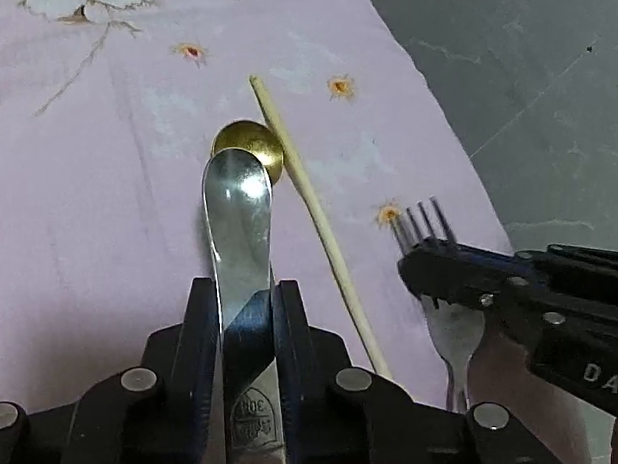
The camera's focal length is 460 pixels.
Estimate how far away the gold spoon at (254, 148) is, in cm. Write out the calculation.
True size: about 2.8 cm
Edge pixels: (220, 131), (284, 163)
Size in pixels = sqrt((284 - 220)^2 + (163 - 131)^2) = 72 px
Distance from the camera = focal length * true size / size in pixels = 460 * 2.8 / 72 = 17.9 cm
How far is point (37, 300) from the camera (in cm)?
12.9
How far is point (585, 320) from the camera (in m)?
0.107
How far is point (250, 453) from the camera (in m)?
0.108
